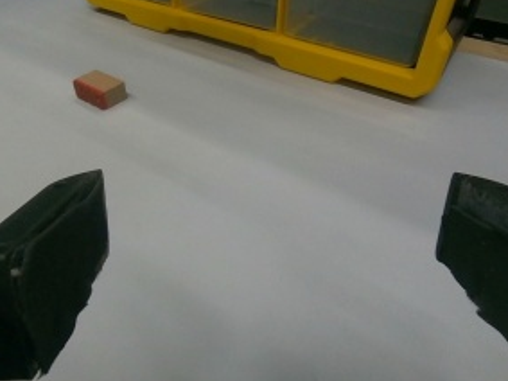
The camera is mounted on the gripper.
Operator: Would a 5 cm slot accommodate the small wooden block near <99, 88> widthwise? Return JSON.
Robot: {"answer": true}
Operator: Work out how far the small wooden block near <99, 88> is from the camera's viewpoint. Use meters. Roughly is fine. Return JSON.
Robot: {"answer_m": 0.30}
